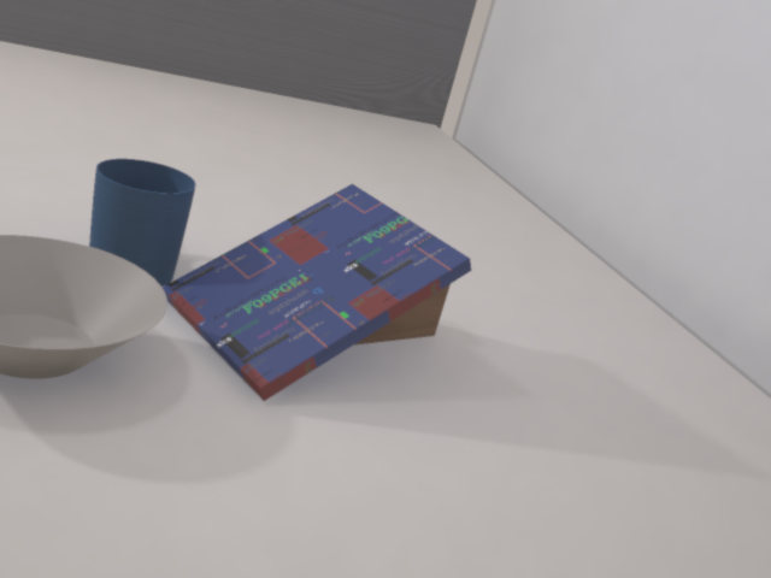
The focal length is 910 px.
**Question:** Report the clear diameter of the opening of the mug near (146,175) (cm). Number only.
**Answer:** 8

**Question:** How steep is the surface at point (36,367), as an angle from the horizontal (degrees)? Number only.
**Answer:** 46

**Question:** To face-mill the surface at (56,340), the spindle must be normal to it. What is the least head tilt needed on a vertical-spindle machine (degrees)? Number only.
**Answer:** 0

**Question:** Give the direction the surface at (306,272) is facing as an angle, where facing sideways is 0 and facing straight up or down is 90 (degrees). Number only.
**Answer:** 61

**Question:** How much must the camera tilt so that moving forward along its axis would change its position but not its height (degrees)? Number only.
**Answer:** 21

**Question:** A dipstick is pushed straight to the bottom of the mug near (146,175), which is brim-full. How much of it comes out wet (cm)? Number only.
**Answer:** 9

